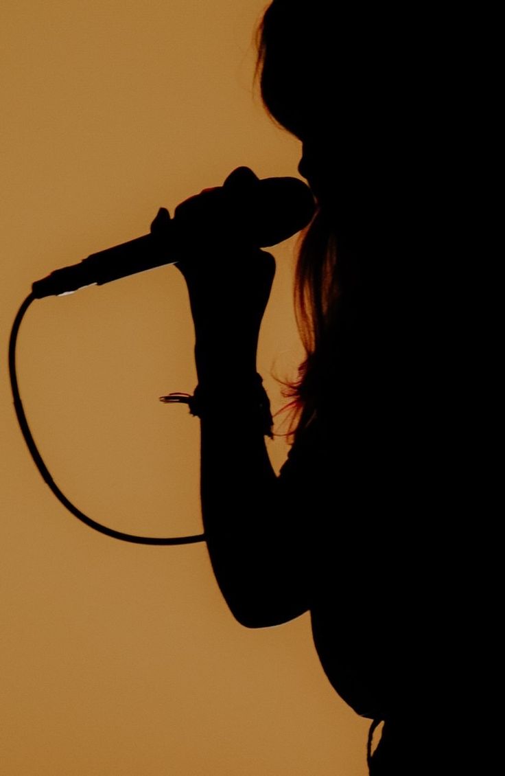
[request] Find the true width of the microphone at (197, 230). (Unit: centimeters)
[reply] 4.3
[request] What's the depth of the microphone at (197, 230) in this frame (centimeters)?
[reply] 74.6
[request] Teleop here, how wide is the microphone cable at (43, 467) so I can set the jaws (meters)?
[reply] 0.008
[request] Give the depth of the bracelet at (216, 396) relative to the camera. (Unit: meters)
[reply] 0.763
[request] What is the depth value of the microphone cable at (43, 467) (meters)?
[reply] 0.879
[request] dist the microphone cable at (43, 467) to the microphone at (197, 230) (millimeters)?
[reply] 280
